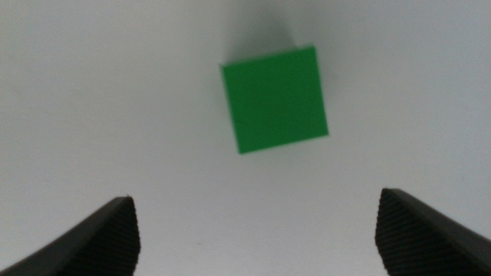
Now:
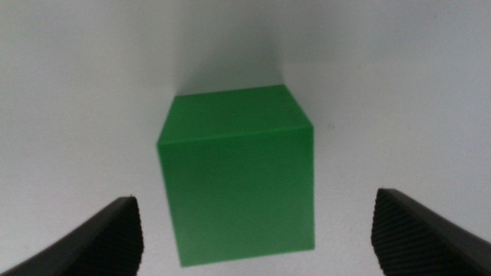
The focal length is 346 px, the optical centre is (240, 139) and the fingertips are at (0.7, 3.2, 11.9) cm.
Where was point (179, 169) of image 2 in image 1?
[236, 84]
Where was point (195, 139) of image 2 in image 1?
[243, 64]
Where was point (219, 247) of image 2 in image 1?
[264, 137]
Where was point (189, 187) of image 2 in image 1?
[242, 96]
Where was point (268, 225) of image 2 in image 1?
[295, 118]
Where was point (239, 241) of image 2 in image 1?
[277, 131]
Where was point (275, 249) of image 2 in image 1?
[302, 136]
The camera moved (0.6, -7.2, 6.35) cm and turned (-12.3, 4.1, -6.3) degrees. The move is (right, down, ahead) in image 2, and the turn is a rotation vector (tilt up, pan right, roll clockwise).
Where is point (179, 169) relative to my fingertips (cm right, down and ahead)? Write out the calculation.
In image 1: (236, 84)
Lens distortion: small
Without the rotation = (236, 84) rotated by (12.3, -4.1, 6.3) degrees = (221, 2)
Disparity in y = 2 - 169 = -167 px
Pixels from centre = 2 - 139 = -137 px
Depth = (focal length * move down - pixels from centre * move ahead) / disparity = (346 * (-7.2) - (-137) * 6.35) / (-167) = (-2491.2 - (-869.95)) / (-167) = -1621.25 / (-167) = 9.7 cm
Right of the camera = (x - centre x) * depth / focal length = (179 - 240) * 9.7 / 346 = -1.7 cm
Down from the camera = (y - centre y) * depth / focal length = (169 - 139) * 9.7 / 346 = 0.8 cm
From the fingertips = (right, down, depth) - fingertips = (-1.7, 0.8, 9.7) - (0.7, 3.2, 11.9) = (-2.4, -2.4, -2.2) cm
Between the fingers? no
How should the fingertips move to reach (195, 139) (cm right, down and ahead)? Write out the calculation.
In image 1: (243, 64)
Lens distortion: small
Without the rotation = (243, 64) rotated by (12.3, -4.1, 6.3) degrees = (231, -19)
Disparity in y = -19 - 139 = -158 px
Pixels from centre = -19 - 139 = -158 px
Depth = (focal length * move down - pixels from centre * move ahead) / disparity = (346 * (-7.2) - (-158) * 6.35) / (-158) = (-2491.2 - (-1003.3)) / (-158) = -1487.9 / (-158) = 9.4 cm
Right of the camera = (x - centre x) * depth / focal length = (195 - 240) * 9.4 / 346 = -1.2 cm
Down from the camera = (y - centre y) * depth / focal length = (139 - 139) * 9.4 / 346 = 0.0 cm
From the fingertips = (right, down, depth) - fingertips = (-1.2, 0.0, 9.4) - (0.7, 3.2, 11.9) = (-1.9, -3.2, -2.5) cm
Between the fingers? no
